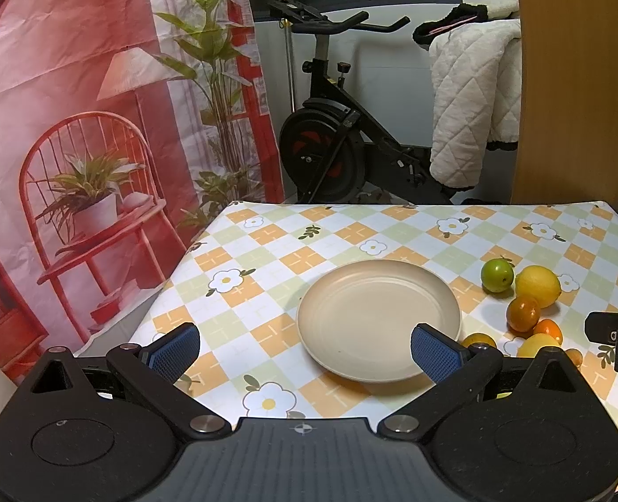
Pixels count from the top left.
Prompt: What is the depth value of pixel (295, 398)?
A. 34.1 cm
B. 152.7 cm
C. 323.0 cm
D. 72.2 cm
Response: A.

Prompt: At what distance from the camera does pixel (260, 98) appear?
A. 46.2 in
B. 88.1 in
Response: A.

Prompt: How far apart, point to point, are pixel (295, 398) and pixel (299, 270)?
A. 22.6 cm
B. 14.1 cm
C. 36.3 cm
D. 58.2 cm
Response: A.

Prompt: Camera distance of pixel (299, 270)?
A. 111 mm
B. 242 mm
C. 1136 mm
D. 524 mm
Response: D.

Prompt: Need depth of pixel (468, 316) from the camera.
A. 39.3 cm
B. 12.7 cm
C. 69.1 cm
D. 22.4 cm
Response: A.

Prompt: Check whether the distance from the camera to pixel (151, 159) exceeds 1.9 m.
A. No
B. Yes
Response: A.

